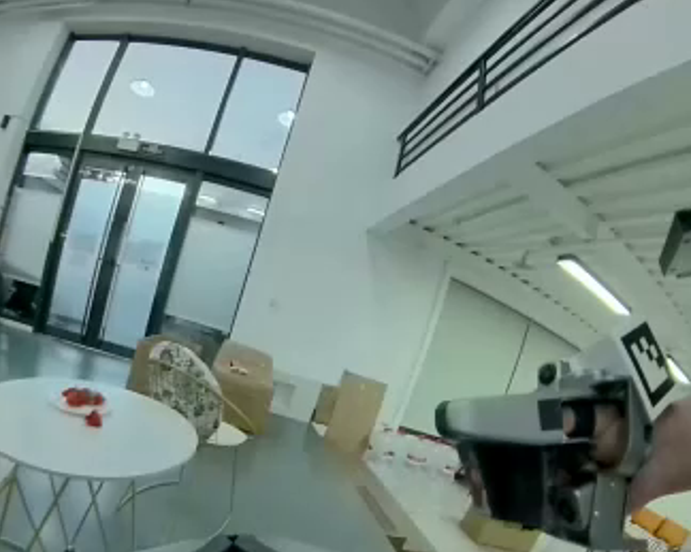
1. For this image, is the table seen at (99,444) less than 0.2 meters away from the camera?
no
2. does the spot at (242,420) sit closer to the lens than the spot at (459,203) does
yes
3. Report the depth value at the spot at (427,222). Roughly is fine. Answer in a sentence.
It's 4.2 meters away.
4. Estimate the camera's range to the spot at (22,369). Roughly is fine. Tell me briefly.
Roughly 1.8 meters from the viewpoint.
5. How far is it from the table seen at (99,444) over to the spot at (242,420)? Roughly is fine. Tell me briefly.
About 2.3 meters apart.
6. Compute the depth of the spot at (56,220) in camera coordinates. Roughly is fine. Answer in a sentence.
Its depth is about 3.2 meters.
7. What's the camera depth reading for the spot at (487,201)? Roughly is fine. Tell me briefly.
Roughly 3.1 meters.
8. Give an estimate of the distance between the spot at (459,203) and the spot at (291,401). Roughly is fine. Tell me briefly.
Roughly 2.7 meters in a straight line.
